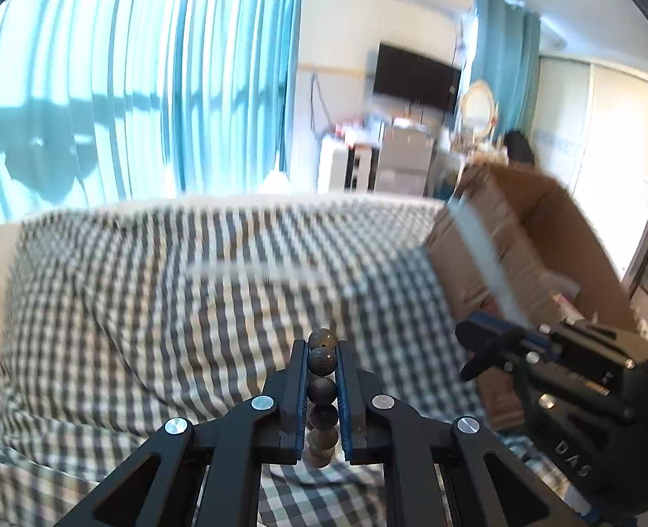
Q: how far is the cardboard box near column 526, row 248 from the checked bedspread near column 194, row 294 in real life
Answer in a sentence.
A: The distance separating the checked bedspread near column 194, row 294 and the cardboard box near column 526, row 248 is roughly 33.6 centimetres.
Q: From the camera's viewpoint, is point column 207, row 272 closer in than the TV near column 415, row 82? (Y/N)
A: Y
Q: Would you say the checked bedspread near column 194, row 294 is behind the cardboard box near column 526, row 248, depth-wise, from the camera's view? (Y/N)
A: Y
Q: Point column 290, row 83: how much farther than point column 520, row 243? Answer in a sentence.
A: The difference in camera distance, point column 290, row 83 minus point column 520, row 243, is 148.9 centimetres.
Q: What is the distance between the camera and point column 298, row 493? Answer in a sentence.
A: The depth of point column 298, row 493 is 15.4 centimetres.
Q: Tell me which of point column 345, row 427 and point column 148, row 415 sits nearer to the lens. Answer in a sentence.
A: Comparing point column 345, row 427 and point column 148, row 415, the smaller distance from the camera belongs to point column 345, row 427.
